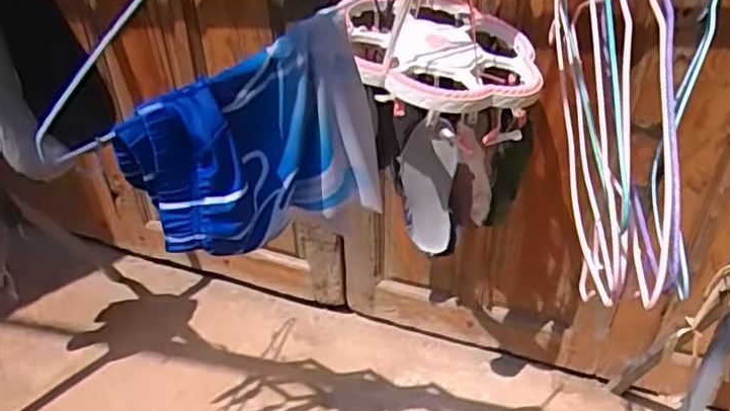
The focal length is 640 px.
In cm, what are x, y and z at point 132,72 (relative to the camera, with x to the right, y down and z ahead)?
(-49.7, -28.3, 148.6)

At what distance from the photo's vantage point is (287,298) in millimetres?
1694

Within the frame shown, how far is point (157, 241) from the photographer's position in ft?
5.916

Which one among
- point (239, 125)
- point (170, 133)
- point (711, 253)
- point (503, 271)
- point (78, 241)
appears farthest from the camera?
point (78, 241)

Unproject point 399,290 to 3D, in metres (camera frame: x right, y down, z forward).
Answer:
(0.084, 0.201, 1.511)

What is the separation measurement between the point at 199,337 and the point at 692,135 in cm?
123.6

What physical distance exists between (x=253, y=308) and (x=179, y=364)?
0.226m

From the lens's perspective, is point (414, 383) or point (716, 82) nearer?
point (716, 82)

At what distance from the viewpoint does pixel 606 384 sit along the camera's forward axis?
4.651 ft

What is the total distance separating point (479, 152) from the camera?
1.017 metres

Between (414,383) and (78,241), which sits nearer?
(414,383)

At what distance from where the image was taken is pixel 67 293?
1830 millimetres

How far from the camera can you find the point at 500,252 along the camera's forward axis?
1.370 m

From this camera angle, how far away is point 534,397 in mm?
1452

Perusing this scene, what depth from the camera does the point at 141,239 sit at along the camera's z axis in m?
1.807

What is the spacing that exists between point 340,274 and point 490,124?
668 mm

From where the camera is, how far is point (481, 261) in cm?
139.3

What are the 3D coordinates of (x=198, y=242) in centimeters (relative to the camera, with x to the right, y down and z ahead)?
(-14.5, 3.4, 59.1)

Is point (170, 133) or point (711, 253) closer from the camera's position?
point (170, 133)

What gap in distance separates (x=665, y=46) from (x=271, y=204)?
1.260 ft

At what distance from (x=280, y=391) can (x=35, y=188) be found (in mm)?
863

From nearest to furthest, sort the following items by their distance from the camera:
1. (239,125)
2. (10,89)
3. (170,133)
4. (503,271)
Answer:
(170,133) → (239,125) → (10,89) → (503,271)

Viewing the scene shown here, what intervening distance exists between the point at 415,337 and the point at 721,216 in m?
0.767
